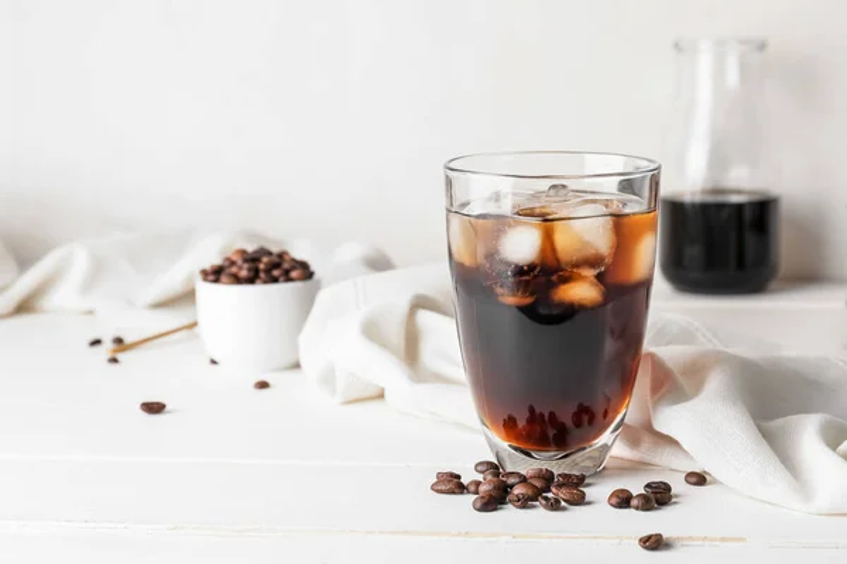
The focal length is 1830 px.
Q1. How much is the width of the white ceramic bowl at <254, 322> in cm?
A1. approximately 5.4 centimetres

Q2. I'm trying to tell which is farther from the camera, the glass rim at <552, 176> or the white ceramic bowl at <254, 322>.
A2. the white ceramic bowl

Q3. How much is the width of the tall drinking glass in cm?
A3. approximately 7.5 centimetres

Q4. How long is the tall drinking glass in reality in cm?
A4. approximately 12.4 centimetres

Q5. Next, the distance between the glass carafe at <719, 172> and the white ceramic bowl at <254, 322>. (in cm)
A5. approximately 33.1 centimetres

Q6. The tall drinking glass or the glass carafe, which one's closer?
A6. the tall drinking glass

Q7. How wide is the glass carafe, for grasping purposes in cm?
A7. approximately 6.2 centimetres

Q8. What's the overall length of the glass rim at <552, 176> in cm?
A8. approximately 8.5 centimetres

